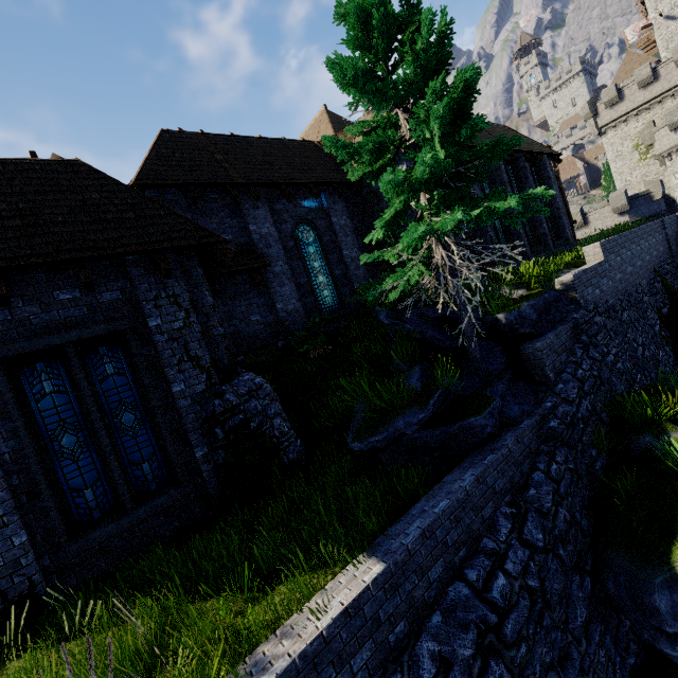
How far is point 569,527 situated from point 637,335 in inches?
325

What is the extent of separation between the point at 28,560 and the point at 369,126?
11166 mm

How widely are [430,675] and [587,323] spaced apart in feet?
29.3

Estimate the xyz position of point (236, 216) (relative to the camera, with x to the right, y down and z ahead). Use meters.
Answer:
(-3.69, -4.41, 12.23)

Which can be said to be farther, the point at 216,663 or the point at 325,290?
the point at 325,290

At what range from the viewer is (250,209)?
40.6 ft

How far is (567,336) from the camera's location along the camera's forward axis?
8.73 metres

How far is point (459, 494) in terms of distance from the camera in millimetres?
5473

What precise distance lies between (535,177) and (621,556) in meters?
21.2

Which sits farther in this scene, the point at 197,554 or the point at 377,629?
the point at 197,554

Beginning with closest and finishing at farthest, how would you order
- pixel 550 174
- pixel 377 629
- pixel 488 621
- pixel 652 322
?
1. pixel 377 629
2. pixel 488 621
3. pixel 652 322
4. pixel 550 174

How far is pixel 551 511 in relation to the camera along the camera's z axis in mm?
6250

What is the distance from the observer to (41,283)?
6.48 metres

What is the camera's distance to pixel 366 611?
418 cm

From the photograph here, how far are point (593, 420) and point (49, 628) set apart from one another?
10.9 metres

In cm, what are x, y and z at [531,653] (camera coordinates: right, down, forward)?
(269, 439, 474)

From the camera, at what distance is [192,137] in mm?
13086

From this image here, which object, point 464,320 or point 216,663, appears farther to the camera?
point 464,320

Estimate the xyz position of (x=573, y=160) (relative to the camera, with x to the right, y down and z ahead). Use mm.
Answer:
(51568, -39229, 74500)

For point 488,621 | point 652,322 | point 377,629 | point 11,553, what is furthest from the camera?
point 652,322

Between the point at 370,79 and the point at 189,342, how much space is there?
6764 millimetres

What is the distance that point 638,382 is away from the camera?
9836mm

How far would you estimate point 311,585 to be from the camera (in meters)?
4.42
